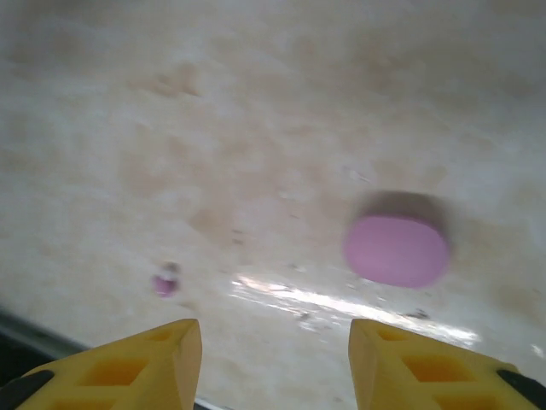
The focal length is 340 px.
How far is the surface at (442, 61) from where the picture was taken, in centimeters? 19.2 centimeters.
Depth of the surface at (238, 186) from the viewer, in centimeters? 26.1 centimeters.
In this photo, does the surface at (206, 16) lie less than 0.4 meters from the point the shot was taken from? Yes.
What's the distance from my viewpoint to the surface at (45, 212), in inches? 14.5 inches.
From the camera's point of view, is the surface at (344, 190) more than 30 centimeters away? No.
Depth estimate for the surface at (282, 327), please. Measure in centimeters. 26.0 centimeters.
